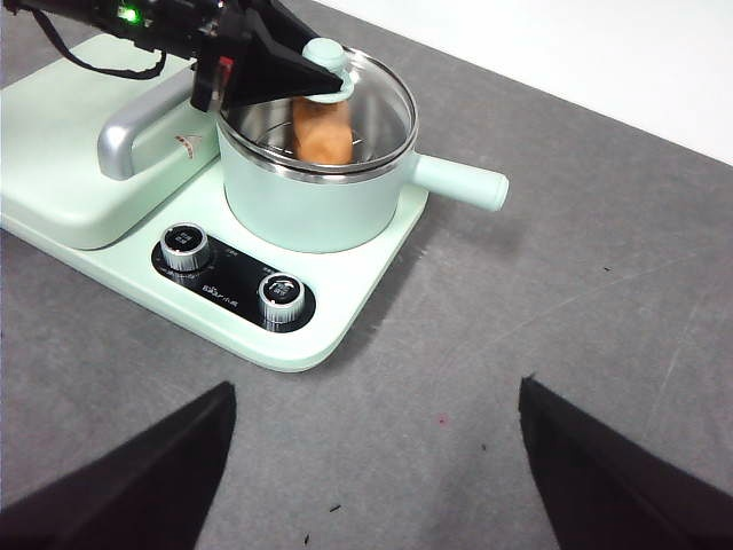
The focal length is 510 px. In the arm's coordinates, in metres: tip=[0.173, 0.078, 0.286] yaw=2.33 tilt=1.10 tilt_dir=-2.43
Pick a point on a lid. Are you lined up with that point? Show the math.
Lid: pixel (384, 109)
Where the gripper would land, going straight down: below the picture
Gap right in the picture ≈ 0.017 m
Gap up in the picture ≈ 0.327 m
Picture right, in the arm's axes = (cos(yaw), sin(yaw)) = (cos(2.33), sin(2.33)) = (-0.688, 0.725)
Picture up, in the arm's axes = (-sin(yaw), cos(yaw)) = (-0.725, -0.688)
Move = gap right · picture right + gap up · picture up = 0.017 · (-0.688, 0.725) + 0.327 · (-0.725, -0.688) = (-0.249, -0.213) m
Target = tip + move = (0.173, 0.078) + (-0.249, -0.213) = (-0.076, -0.135) m
Distance to move = √((-0.249)² + (-0.213)²) = 0.328 m
Lined up (within 0.02 m)? 0.328 ≥ 0.02, so no
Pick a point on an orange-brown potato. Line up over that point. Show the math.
Orange-brown potato: pixel (324, 131)
Where the gripper would land, going straight down: below the picture
Gap right in the picture ≈ -0.030 m
Gap up in the picture ≈ 0.286 m
Picture right, in the arm's axes = (cos(yaw), sin(yaw)) = (cos(2.33), sin(2.33)) = (-0.688, 0.725)
Picture up, in the arm's axes = (-sin(yaw), cos(yaw)) = (-0.725, -0.688)
Move = gap right · picture right + gap up · picture up = -0.030 · (-0.688, 0.725) + 0.286 · (-0.725, -0.688) = (-0.187, -0.219) m
Target = tip + move = (0.173, 0.078) + (-0.187, -0.219) = (-0.014, -0.141) m
Distance to move = √((-0.187)² + (-0.219)²) = 0.288 m
Already lined up (within 0.02 m)? 0.288 ≥ 0.02, so no
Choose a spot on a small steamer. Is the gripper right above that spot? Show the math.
Small steamer: pixel (309, 201)
Where the gripper would land, going straight down: below the picture
Gap right in the picture ≈ -0.036 m
Gap up in the picture ≈ 0.230 m
Picture right, in the arm's axes = (cos(yaw), sin(yaw)) = (cos(2.33), sin(2.33)) = (-0.688, 0.725)
Picture up, in the arm's axes = (-sin(yaw), cos(yaw)) = (-0.725, -0.688)
Move = gap right · picture right + gap up · picture up = -0.036 · (-0.688, 0.725) + 0.230 · (-0.725, -0.688) = (-0.142, -0.184) m
Target = tip + move = (0.173, 0.078) + (-0.142, -0.184) = (0.031, -0.106) m
Distance to move = √((-0.142)² + (-0.184)²) = 0.232 m
Lined up (within 0.02 m)? 0.232 ≥ 0.02, so no
